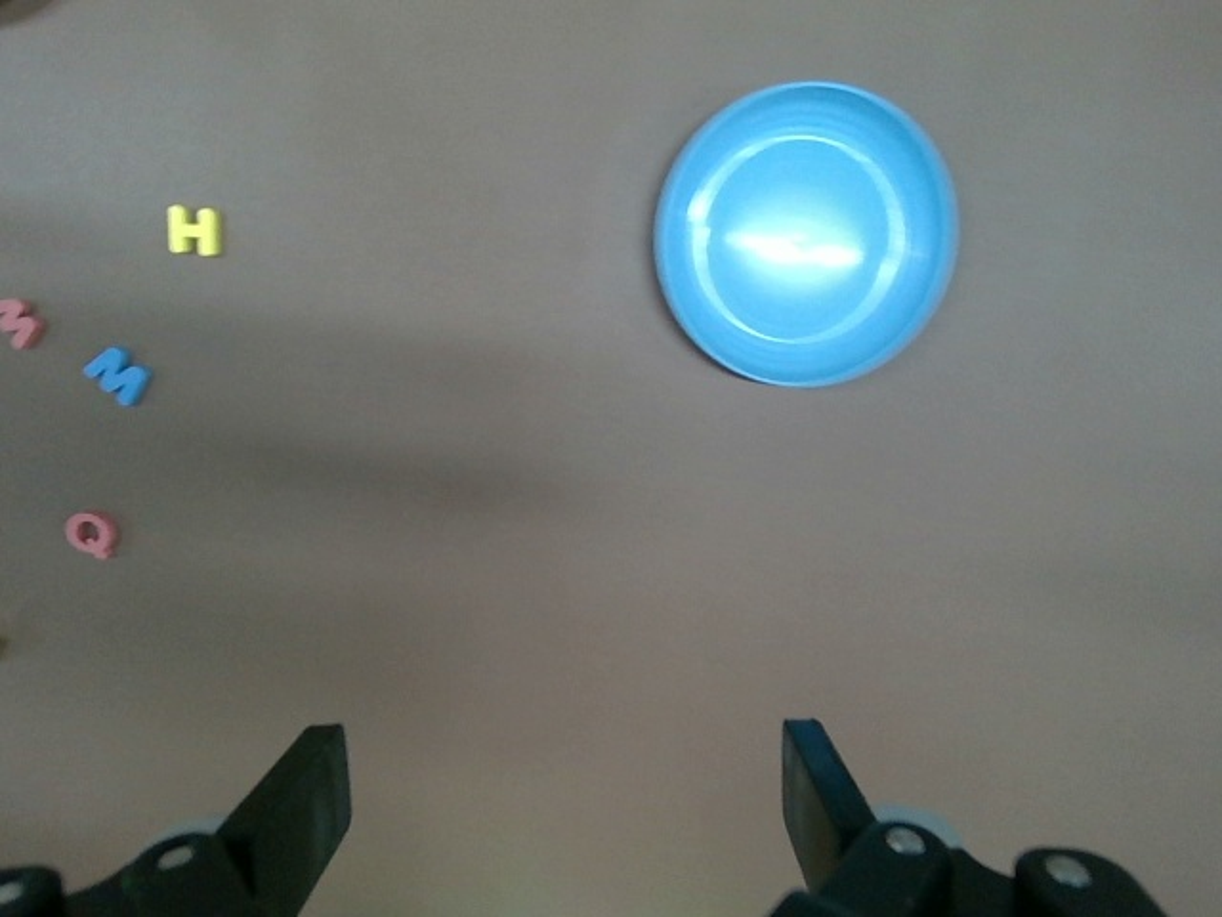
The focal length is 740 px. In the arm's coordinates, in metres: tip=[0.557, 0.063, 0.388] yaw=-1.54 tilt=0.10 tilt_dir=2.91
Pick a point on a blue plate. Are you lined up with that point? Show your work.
Blue plate: at (806, 230)
Going straight down, the gripper lands at: (609, 428)
Offset right in the picture ≈ 0.139 m
Offset up in the picture ≈ 0.139 m
Picture right, in the arm's axes = (cos(yaw), sin(yaw)) = (cos(-1.54), sin(-1.54)) = (0.031, -1.000)
Picture up, in the arm's axes = (-sin(yaw), cos(yaw)) = (1.000, 0.031)
Move = offset right × picture right + offset up × picture up = 0.139 × (0.031, -1.000) + 0.139 × (1.000, 0.031) = (0.143, -0.135) m
Goal = tip + move = (0.557, 0.063) + (0.143, -0.135) = (0.700, -0.072) m
Length of the move = √(0.143² + (-0.135)²) = 0.197 m
Lined up (within 0.02 m)? 0.197 ≥ 0.02, so no
